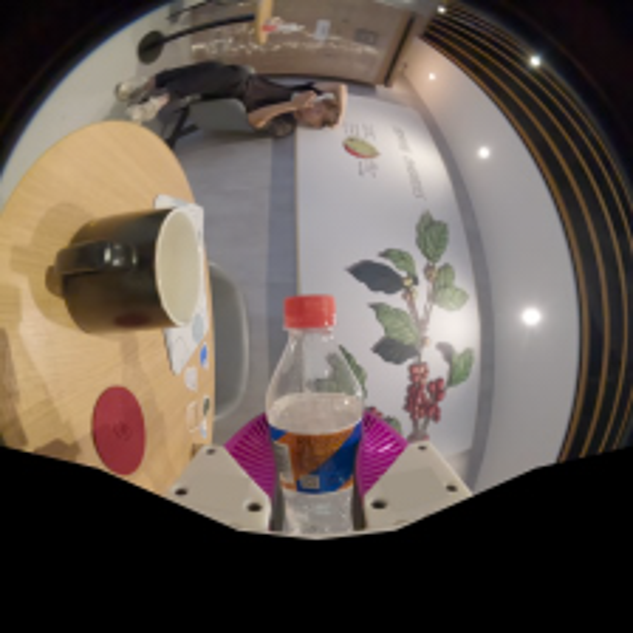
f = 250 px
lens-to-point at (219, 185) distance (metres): 1.32
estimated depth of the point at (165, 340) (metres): 0.28
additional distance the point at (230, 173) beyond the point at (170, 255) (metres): 1.21
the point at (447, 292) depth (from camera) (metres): 1.42
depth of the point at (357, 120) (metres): 1.50
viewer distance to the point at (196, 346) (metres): 0.41
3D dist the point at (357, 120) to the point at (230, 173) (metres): 1.11
